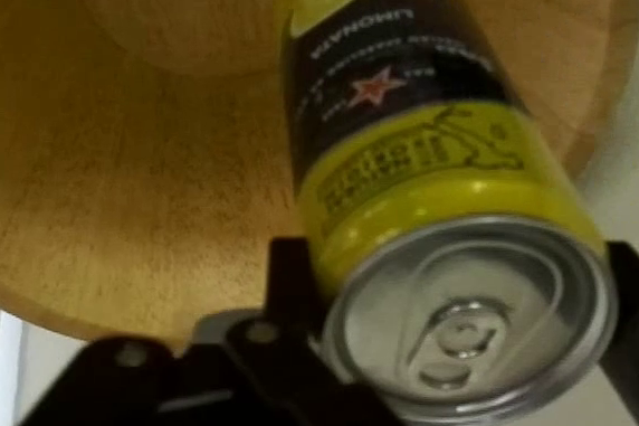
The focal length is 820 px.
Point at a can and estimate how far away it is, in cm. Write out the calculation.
Position in the image: (412, 96)
Endpoints: (296, 204), (549, 148)
Size in the image = sqrt((549 - 296)**2 + (204 - 148)**2) = 259 px
Physical size ~ 4.9 cm
Distance = focal length * physical size / size in the image = 820 * 4.9 / 259 = 15.5 cm
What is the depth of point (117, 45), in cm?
44.7
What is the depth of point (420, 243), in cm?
13.3
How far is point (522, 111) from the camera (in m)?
0.164
